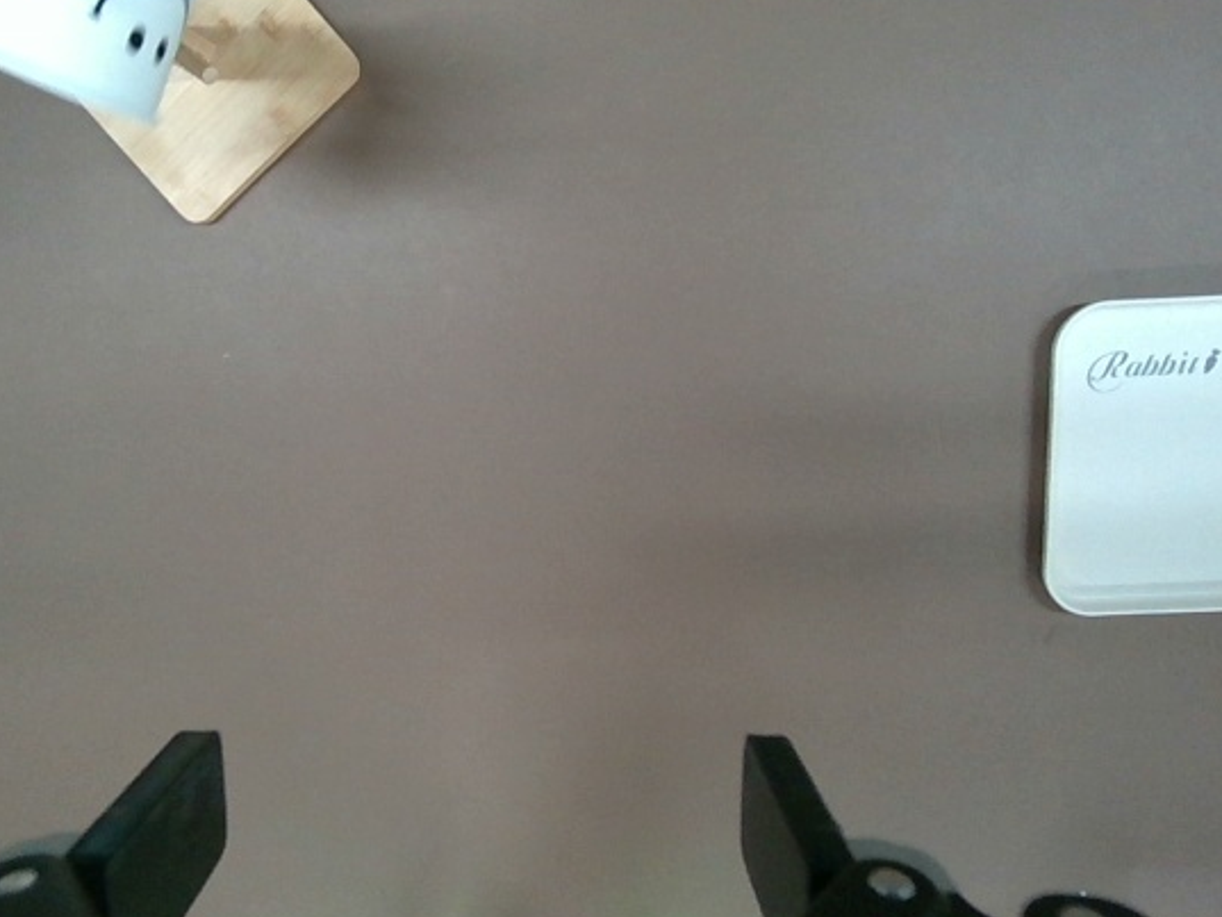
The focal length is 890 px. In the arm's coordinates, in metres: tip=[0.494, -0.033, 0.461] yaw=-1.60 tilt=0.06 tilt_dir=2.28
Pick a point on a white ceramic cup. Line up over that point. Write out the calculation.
White ceramic cup: at (80, 7)
Spot straight below the gripper: (554, 453)
Gap right in the picture: about -0.155 m
Gap up in the picture: about 0.202 m
Picture right, in the arm's axes = (cos(yaw), sin(yaw)) = (cos(-1.60), sin(-1.60)) = (-0.029, -1.000)
Picture up, in the arm's axes = (-sin(yaw), cos(yaw)) = (1.000, -0.029)
Move = gap right * picture right + gap up * picture up = -0.155 * (-0.029, -1.000) + 0.202 * (1.000, -0.029) = (0.206, 0.149) m
New position = tip + move = (0.494, -0.033) + (0.206, 0.149) = (0.700, 0.116) m
Distance to move = sqrt(0.206^2 + 0.149^2) = 0.254 m
Already lined up (within 0.02 m)? 0.254 >= 0.02, so no
